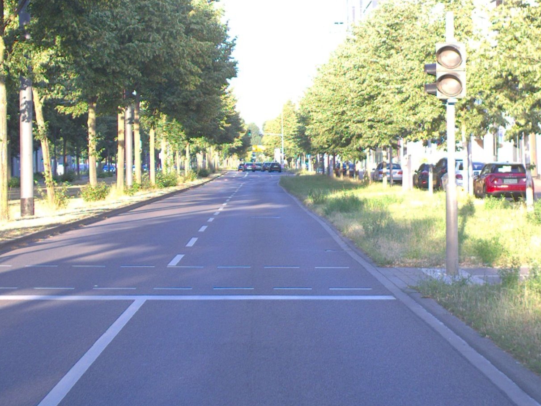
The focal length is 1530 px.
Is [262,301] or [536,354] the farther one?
[262,301]

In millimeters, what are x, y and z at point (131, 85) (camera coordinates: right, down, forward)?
(-4792, -4050, 52959)

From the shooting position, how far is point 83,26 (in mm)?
33812

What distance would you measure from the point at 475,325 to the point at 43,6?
78.6ft

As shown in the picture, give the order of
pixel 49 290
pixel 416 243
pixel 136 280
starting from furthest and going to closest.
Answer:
pixel 416 243 → pixel 136 280 → pixel 49 290

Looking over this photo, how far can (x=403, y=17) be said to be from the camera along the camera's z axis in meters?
63.2

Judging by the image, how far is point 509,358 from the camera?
11.6 metres

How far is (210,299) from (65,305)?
1741 mm

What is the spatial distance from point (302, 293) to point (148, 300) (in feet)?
6.54

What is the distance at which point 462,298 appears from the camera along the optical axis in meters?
16.6

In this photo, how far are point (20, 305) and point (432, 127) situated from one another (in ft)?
130

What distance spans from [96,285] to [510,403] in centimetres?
1040

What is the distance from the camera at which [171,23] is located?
53386 millimetres

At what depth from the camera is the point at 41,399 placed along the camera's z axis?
986cm

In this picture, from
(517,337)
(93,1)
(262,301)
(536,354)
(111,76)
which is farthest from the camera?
(111,76)

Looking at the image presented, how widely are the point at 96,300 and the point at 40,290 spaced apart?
1654mm

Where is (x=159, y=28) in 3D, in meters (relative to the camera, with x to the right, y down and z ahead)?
(-3.90, -6.06, 53.72)

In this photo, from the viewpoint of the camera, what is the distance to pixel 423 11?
207 ft

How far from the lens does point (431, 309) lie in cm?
1615

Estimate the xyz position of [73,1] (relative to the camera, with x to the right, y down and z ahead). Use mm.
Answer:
(-4463, -4522, 34563)

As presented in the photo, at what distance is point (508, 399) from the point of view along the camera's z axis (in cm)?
989

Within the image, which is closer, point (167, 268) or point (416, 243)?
point (167, 268)

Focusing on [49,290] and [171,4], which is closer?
[49,290]
